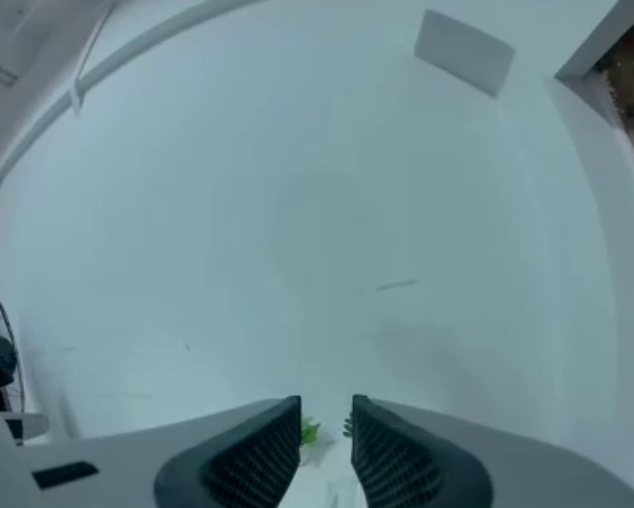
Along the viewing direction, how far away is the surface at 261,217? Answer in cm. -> approx. 49.4cm
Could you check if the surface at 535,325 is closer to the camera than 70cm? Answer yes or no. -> yes
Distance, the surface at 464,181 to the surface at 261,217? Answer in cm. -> approx. 43.0cm
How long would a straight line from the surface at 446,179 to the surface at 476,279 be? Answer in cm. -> approx. 21.3cm
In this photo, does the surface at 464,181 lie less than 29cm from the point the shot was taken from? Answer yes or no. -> no
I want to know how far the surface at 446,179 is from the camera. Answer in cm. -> approx. 45.2cm
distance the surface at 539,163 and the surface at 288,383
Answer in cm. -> approx. 68.8cm
